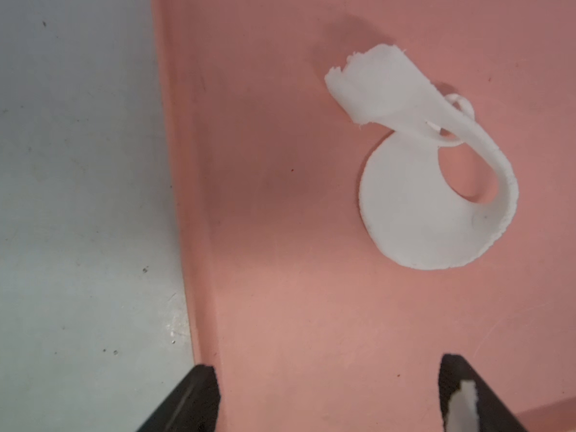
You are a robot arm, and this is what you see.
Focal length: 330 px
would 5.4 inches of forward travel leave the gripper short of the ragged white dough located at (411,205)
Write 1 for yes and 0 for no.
0
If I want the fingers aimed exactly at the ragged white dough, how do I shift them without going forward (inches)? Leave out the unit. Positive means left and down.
[-2.0, -0.4]
